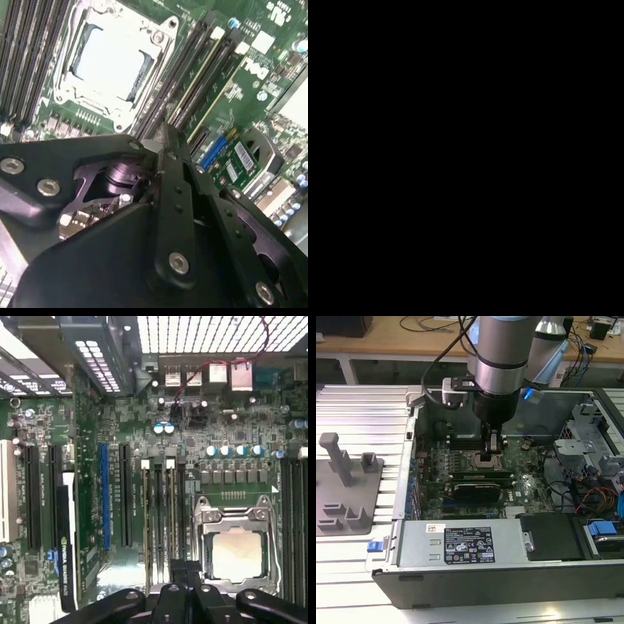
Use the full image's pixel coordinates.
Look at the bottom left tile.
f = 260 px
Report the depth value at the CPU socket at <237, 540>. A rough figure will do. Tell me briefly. From where the picture was taken, the CPU socket at <237, 540> is about 22 cm away.
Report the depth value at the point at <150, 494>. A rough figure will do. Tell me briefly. From where the picture was taken, the point at <150, 494> is about 23 cm away.
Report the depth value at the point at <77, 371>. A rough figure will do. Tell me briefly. From where the picture was taken, the point at <77, 371> is about 16 cm away.
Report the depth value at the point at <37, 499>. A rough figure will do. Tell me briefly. From where the picture was taken, the point at <37, 499> is about 23 cm away.
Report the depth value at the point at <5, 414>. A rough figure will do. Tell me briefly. From where the picture was taken, the point at <5, 414> is about 23 cm away.
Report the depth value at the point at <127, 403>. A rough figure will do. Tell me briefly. From where the picture was taken, the point at <127, 403> is about 23 cm away.
